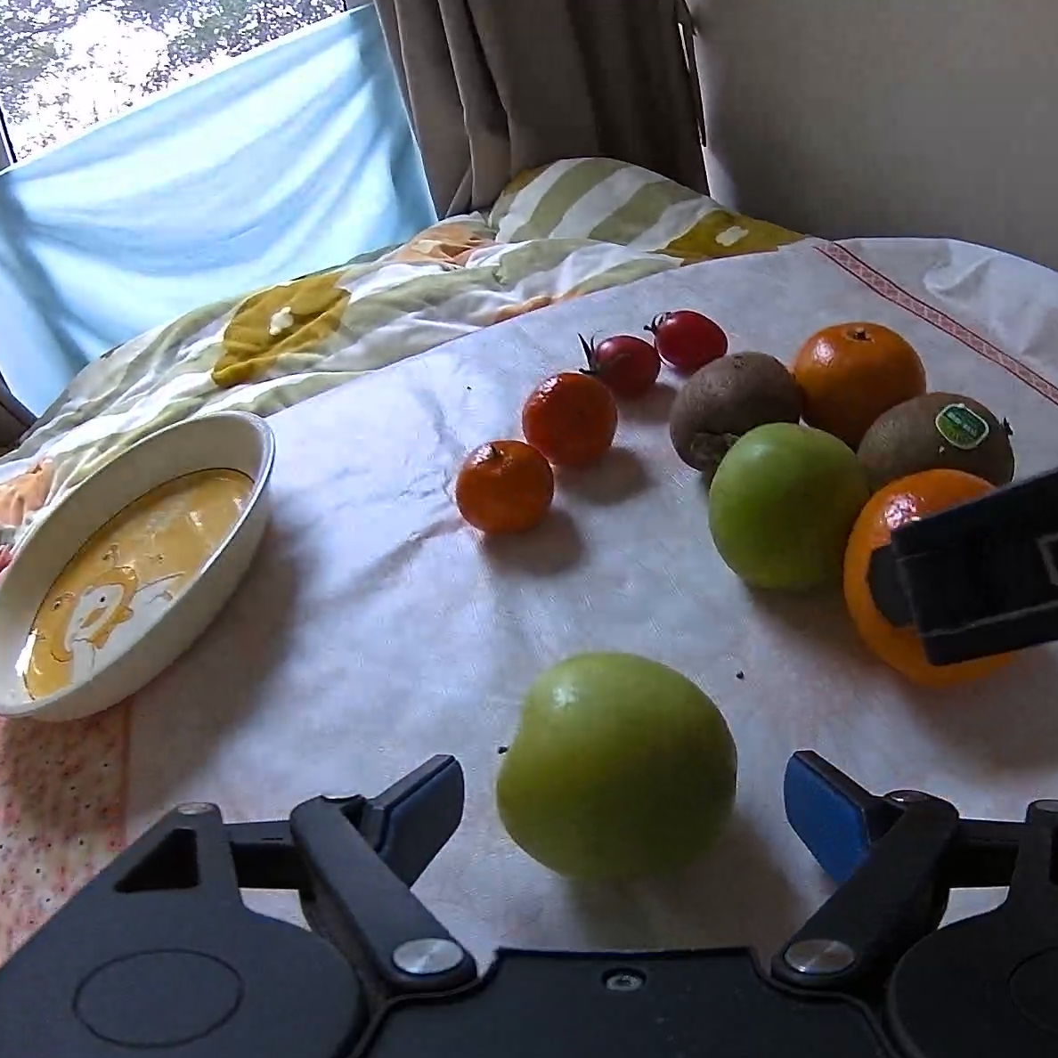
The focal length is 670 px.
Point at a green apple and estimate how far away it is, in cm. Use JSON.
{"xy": [616, 778], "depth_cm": 12.1}
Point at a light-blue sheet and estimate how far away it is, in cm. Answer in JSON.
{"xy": [275, 167], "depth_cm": 107.6}
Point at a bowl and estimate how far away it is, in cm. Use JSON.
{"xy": [132, 565], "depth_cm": 27.2}
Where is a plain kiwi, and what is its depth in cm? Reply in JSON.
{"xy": [740, 393], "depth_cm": 23.4}
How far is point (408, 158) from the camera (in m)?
1.199
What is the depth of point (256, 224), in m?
1.142
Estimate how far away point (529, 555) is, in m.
0.243
